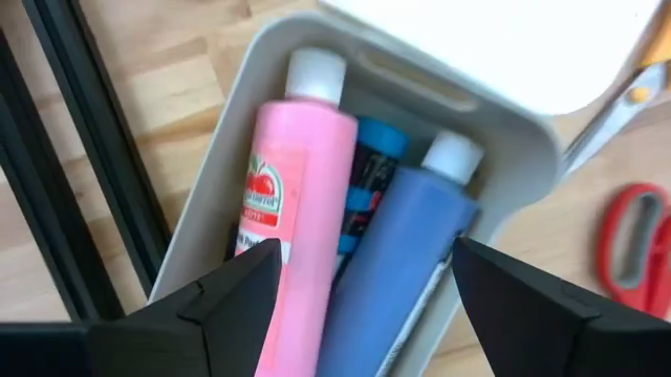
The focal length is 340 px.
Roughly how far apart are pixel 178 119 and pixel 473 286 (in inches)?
8.00

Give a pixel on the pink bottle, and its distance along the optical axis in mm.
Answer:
[294, 200], 146 mm

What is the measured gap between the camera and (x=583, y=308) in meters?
0.06

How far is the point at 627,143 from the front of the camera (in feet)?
0.69

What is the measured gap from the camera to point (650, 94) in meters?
0.20

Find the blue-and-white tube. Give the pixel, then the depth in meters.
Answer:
(404, 262), 0.172 meters

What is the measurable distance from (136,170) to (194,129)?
1.77 inches

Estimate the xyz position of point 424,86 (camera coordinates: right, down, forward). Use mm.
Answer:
(39, -48, 155)

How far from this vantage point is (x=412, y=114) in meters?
0.21

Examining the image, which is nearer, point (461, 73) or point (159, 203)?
point (461, 73)

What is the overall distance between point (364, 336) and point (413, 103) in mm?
127

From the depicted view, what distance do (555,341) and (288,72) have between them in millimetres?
139

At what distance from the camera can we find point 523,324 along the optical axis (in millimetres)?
73

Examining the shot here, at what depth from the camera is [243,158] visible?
162mm

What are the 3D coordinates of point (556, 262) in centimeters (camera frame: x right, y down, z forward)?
(14.3, 4.6, 22.0)

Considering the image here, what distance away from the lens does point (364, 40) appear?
0.13 meters

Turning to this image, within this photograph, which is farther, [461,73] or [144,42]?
[144,42]

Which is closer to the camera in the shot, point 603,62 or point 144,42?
point 603,62

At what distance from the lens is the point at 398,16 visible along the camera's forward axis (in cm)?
13.2

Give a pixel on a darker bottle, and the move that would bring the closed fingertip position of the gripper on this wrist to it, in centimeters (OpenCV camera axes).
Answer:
(369, 173), offset (0.7, -2.9, 7.2)
